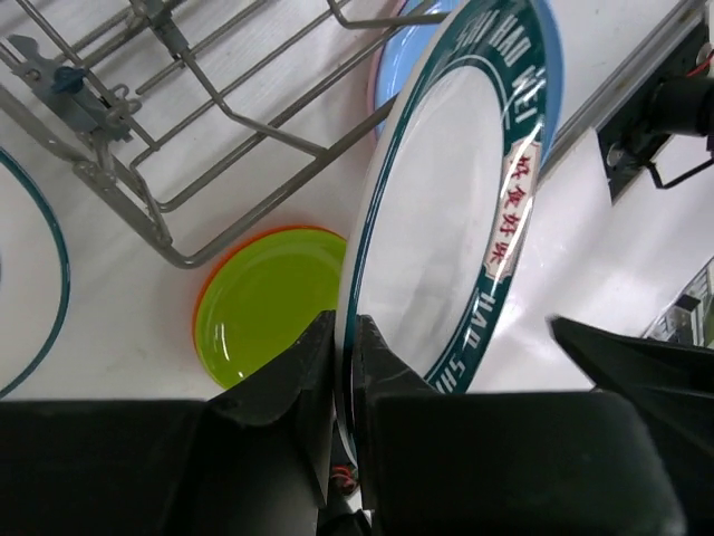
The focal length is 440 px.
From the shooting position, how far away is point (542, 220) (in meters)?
0.496

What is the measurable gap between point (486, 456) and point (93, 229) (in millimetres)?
298

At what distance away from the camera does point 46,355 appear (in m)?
0.283

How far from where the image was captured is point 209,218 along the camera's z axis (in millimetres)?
304

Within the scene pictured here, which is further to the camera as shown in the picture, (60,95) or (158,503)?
(60,95)

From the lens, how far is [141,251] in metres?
0.289

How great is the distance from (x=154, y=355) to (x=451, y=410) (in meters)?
0.334

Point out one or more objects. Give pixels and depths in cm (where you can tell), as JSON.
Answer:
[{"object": "wire rack", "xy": [169, 112]}, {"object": "plate", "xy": [447, 223], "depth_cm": 21.0}]

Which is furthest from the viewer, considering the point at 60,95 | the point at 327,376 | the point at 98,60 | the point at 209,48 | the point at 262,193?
the point at 262,193

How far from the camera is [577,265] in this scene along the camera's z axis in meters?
0.574

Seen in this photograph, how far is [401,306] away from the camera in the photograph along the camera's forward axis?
0.194 meters

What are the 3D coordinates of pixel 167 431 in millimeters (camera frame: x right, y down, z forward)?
(-14, 12, 33)

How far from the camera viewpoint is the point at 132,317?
0.994 ft

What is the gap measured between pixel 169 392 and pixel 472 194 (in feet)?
0.898

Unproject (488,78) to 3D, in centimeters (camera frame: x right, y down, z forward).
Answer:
(5.3, -8.2, 18.1)

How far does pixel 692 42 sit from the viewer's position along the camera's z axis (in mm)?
506

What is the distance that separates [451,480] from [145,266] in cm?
30.5

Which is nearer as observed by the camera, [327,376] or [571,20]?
[327,376]
